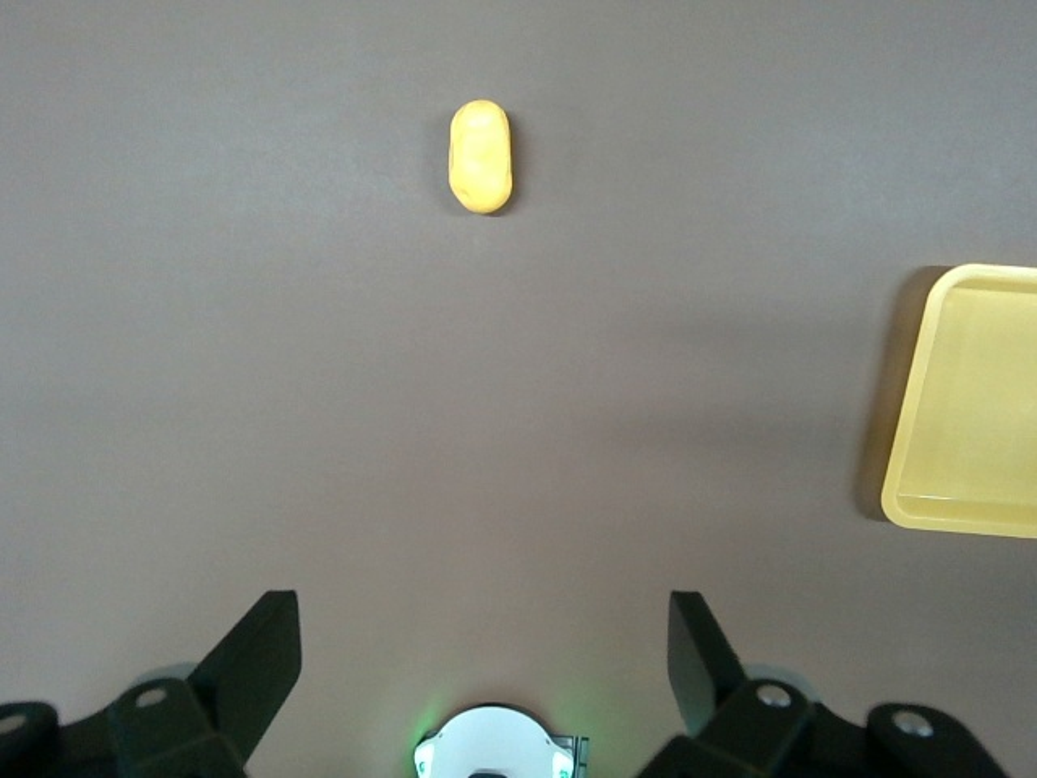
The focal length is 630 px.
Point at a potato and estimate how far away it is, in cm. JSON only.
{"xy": [482, 156], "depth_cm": 50.9}
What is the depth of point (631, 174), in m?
0.549
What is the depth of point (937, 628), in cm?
62.5
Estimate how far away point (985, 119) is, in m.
0.522
